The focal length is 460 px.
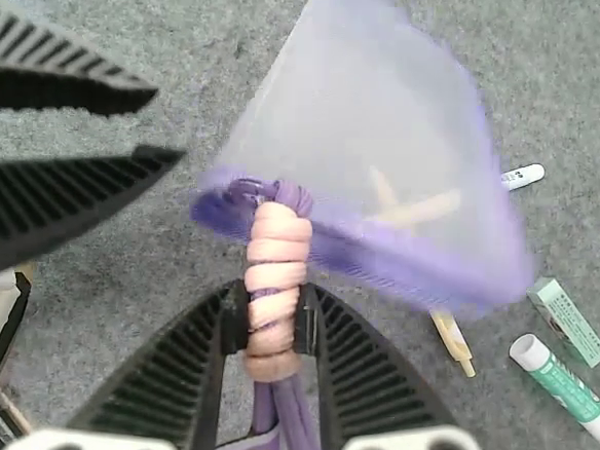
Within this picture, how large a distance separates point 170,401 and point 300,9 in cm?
28.7

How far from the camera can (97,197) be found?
0.113 metres

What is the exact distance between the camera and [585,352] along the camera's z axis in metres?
0.291

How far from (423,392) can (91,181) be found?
0.088m

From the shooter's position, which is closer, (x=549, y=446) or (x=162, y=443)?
(x=162, y=443)

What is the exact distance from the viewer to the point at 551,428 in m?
0.297

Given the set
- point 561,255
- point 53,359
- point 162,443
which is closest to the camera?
point 162,443

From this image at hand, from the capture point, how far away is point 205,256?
28.3cm

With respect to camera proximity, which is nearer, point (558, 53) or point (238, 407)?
point (238, 407)

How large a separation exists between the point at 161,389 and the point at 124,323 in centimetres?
20.6

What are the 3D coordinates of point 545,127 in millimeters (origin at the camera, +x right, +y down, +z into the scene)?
(171, -68, 322)

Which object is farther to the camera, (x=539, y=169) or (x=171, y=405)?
(x=539, y=169)

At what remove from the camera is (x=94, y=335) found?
0.888ft

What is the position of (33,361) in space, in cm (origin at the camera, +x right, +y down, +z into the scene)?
(-15.1, 7.7, 26.6)

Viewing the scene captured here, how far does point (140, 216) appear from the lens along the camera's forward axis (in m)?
0.281

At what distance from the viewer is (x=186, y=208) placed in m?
0.284

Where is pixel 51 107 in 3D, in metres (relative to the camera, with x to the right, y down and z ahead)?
(-0.064, -0.030, 0.120)

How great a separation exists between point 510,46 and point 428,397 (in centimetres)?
31.3

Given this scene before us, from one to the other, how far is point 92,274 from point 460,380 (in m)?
0.234

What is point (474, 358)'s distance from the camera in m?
0.296

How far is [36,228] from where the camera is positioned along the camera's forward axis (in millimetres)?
101

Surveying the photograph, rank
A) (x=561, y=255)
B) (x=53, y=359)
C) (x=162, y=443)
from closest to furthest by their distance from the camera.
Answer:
(x=162, y=443) < (x=53, y=359) < (x=561, y=255)

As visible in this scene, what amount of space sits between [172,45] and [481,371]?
0.285 m
